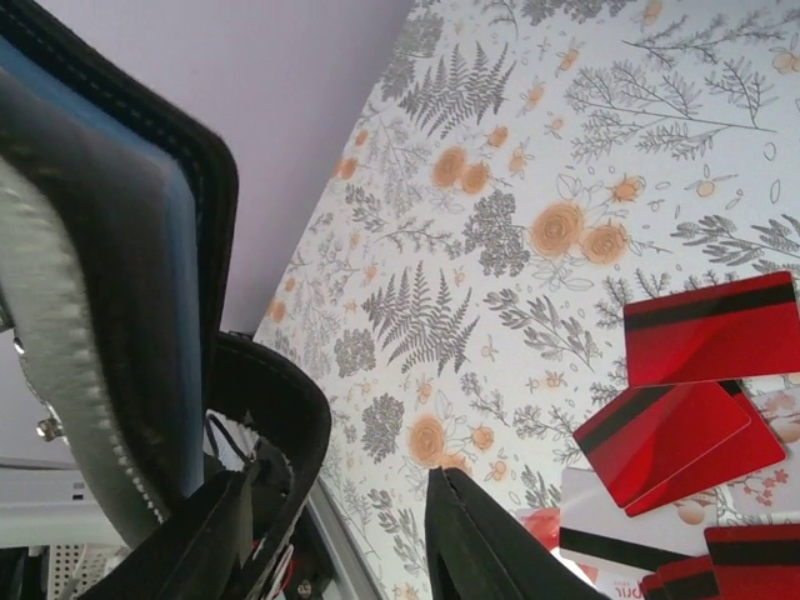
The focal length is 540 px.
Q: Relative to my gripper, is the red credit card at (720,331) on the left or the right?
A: Hmm, right.
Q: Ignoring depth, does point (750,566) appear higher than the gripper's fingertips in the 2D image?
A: No.
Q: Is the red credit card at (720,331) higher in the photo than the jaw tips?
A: Yes.
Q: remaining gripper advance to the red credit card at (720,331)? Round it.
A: Something like 19 cm.
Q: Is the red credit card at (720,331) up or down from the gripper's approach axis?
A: Shift down.
